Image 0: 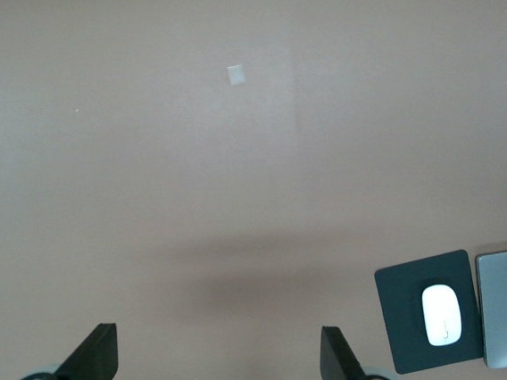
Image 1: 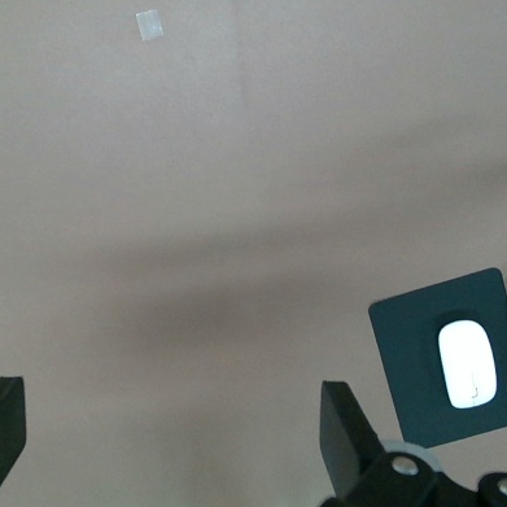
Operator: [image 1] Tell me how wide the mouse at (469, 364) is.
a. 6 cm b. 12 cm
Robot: a
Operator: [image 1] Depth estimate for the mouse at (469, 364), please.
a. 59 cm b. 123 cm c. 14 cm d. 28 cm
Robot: a
